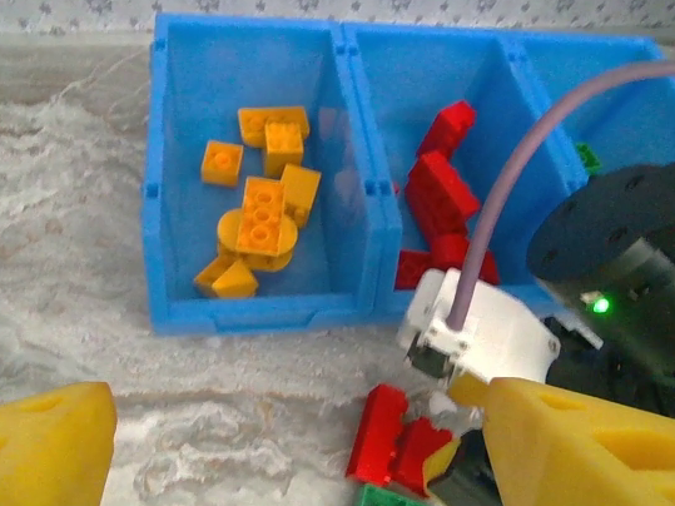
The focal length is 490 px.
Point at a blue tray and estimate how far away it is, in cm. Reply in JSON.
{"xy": [259, 312], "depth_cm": 33.4}
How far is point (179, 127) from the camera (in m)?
0.449
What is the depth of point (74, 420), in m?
0.078
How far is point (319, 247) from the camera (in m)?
0.427
